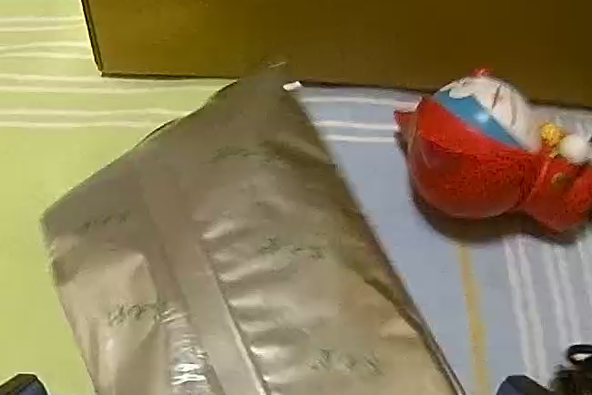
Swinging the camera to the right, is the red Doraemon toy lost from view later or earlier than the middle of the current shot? Later.
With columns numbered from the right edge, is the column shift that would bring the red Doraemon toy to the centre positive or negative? Positive.
